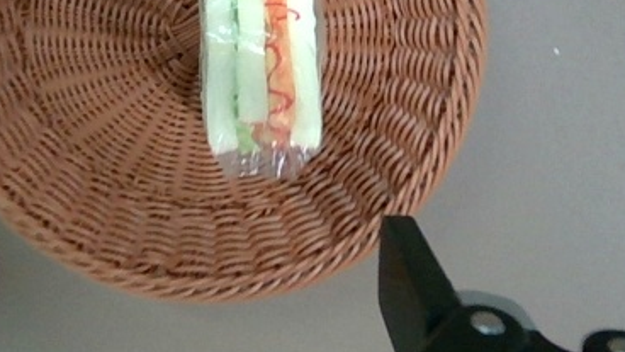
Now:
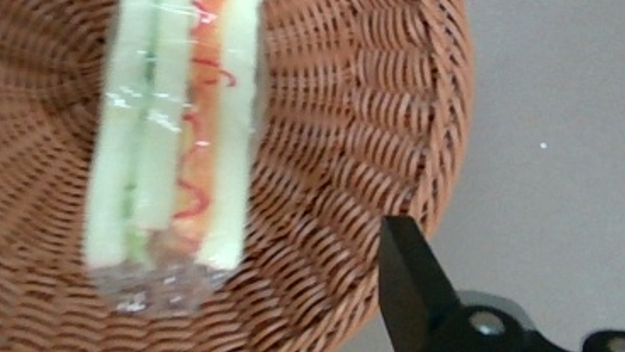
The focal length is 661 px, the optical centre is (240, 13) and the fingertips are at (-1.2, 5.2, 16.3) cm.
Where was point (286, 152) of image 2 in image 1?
[343, 78]
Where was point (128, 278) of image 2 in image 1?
[243, 157]
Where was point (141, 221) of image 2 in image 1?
[247, 118]
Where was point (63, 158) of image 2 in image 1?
[166, 105]
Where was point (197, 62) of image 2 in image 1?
[269, 4]
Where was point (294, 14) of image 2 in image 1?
out of view
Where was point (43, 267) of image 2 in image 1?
[159, 195]
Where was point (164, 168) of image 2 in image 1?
[257, 81]
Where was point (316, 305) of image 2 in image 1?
[382, 195]
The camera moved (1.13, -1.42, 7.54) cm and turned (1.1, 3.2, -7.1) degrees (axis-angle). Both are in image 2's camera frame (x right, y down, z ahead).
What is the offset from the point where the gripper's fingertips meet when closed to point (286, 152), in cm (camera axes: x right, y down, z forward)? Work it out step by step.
Match in image 1: (343, 78)
Lens distortion: small
Corrected for the turn = (343, 78) rotated by (-1.1, -3.2, 7.1) degrees = (296, 100)
Shift in y = 100 − 152 = -52 px
Pixels from centre = 100 − 13 = 87 px
Depth = (focal length × move down − pixels from centre × move ahead) / shift = (661 × (-1.42) − 87 × 7.54) / (-52) = (-938.62 − 655.98) / (-52) = -1594.6 / (-52) = 30.7 cm
Right of the camera = (x − centre x) × depth / focal length = (286 − 240) × 30.7 / 661 = 2.1 cm
Down from the camera = (y − centre y) × depth / focal length = (152 − 13) × 30.7 / 661 = 6.5 cm
Offset = (right, down, depth) − fingertips = (2.1, 6.5, 30.7) − (-1.2, 5.2, 16.3) = (3.3, 1.3, 14.4) cm
Between the fingers? no
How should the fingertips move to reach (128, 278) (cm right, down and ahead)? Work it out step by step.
Match in image 1: (243, 157)
Lens distortion: small
Corrected for the turn = (243, 157) rotated by (-1.1, -3.2, 7.1) degrees = (187, 168)
Shift in y = 168 − 278 = -110 px
Pixels from centre = 168 − 13 = 155 px
Depth = (focal length × move down − pixels from centre × move ahead) / shift = (661 × (-1.42) − 155 × 7.54) / (-110) = (-938.62 − 1168.7) / (-110) = -2107.32 / (-110) = 19.2 cm
Right of the camera = (x − centre x) × depth / focal length = (128 − 240) × 19.2 / 661 = -3.3 cm
Down from the camera = (y − centre y) × depth / focal length = (278 − 13) × 19.2 / 661 = 7.7 cm
Offset = (right, down, depth) − fingertips = (-3.3, 7.7, 19.2) − (-1.2, 5.2, 16.3) = (-2.1, 2.5, 2.9) cm
Between the fingers? no
